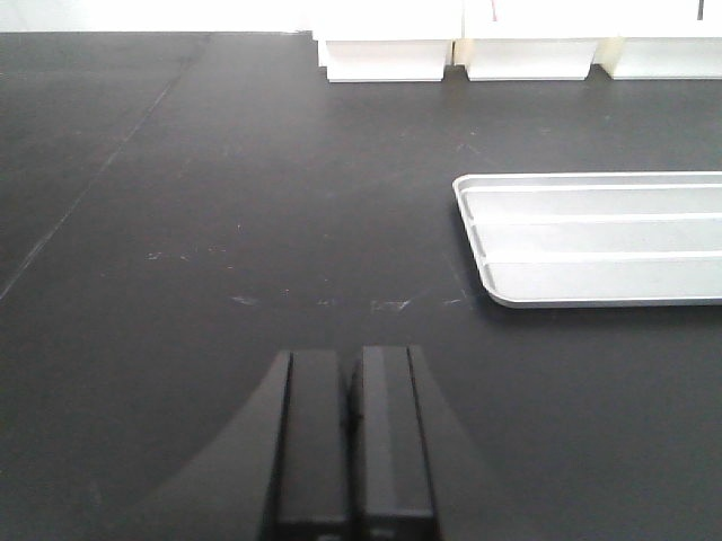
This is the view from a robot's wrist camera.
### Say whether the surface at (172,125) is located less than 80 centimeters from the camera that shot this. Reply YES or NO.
YES

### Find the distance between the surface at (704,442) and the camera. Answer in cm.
around 24.8 centimeters

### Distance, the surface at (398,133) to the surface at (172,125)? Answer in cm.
around 21.7 centimeters

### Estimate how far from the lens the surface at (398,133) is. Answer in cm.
around 51.0 centimeters

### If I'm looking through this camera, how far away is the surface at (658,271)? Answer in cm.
around 34.3 centimeters

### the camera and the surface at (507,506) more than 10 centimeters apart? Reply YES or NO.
NO

